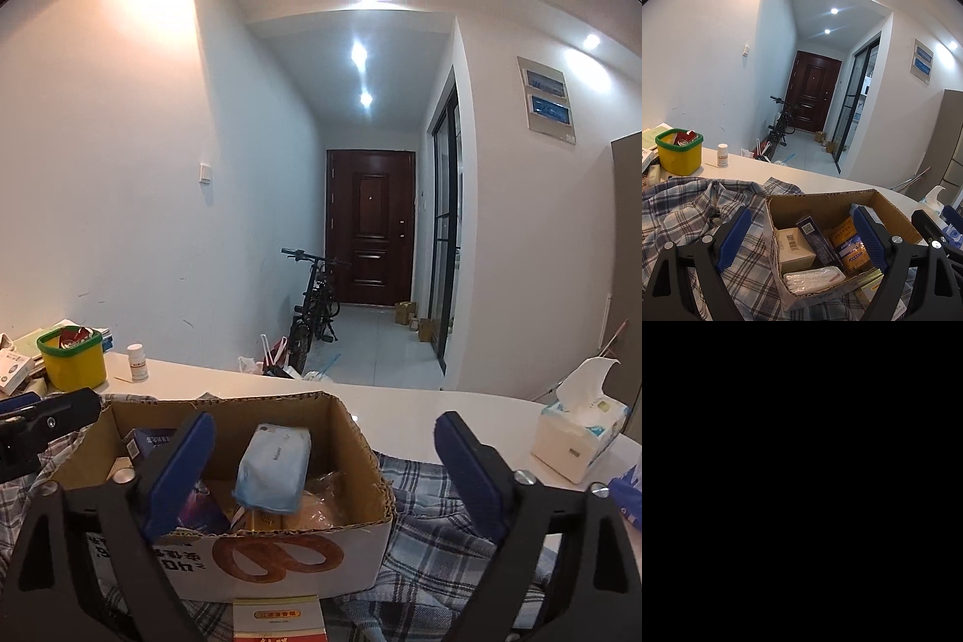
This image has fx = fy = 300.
How far off is the point at (501, 307) from the corrugated cardboard box located at (363, 538)? Reply in plain English. I get 4.9 ft.
In this image, which is closer: the point at (501, 307) or the corrugated cardboard box located at (363, 538)? Reply in plain English. The corrugated cardboard box located at (363, 538) is nearer.
What's the depth to the point at (458, 176)? Reply in plain English. It's roughly 6.7 ft from the lens.
Which would the camera see as farther away: the point at (414, 144) or the point at (318, 334)? Reply in plain English. That would be the point at (414, 144).
So how far away from us is the point at (296, 200) in this picture? Reply in plain English. I'd say 8.7 ft.
Does the point at (212, 125) or the point at (398, 350) sit farther from the camera? Reply in plain English. The point at (398, 350) is farther.
